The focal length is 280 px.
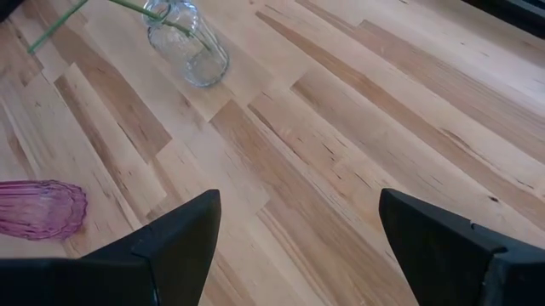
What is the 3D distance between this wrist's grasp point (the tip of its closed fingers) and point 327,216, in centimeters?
15.9

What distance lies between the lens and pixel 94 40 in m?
0.420

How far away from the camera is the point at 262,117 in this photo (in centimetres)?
30.5

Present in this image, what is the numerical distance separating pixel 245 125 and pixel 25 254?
318 millimetres

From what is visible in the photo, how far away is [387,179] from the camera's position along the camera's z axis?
0.254 meters

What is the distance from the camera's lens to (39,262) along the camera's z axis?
36mm

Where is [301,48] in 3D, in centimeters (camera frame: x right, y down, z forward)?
(2.8, -12.1, 31.7)

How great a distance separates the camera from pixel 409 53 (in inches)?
11.09

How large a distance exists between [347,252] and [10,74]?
1.911 ft

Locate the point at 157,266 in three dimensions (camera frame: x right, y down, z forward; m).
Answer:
(-0.027, 0.025, 0.062)

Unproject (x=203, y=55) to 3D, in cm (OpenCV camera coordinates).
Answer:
(-8.0, -10.5, 29.5)

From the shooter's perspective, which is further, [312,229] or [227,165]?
[227,165]

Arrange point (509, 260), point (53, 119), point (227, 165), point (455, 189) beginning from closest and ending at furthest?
point (509, 260), point (455, 189), point (227, 165), point (53, 119)

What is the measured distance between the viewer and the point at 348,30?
308mm

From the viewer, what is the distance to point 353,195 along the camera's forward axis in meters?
0.258

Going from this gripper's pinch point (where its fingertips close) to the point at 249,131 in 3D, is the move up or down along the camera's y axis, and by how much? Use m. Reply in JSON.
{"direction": "up", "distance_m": 0.044}

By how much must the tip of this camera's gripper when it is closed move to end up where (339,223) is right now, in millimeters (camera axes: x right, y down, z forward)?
(46, 45, 145)

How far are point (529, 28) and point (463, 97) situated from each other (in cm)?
8.8

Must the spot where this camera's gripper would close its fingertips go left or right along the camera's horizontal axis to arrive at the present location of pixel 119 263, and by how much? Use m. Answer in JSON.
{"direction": "left", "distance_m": 0.042}

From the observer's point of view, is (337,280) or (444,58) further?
(444,58)

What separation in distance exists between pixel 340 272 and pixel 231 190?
13.2cm

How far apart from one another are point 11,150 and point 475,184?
0.582 metres

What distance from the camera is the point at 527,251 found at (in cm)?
6.1

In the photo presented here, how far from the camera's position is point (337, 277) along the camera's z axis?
242 millimetres

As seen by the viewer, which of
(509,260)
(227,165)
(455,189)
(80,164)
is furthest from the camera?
(80,164)

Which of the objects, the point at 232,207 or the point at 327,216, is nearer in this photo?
the point at 327,216

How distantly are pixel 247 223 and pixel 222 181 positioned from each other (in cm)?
5.4
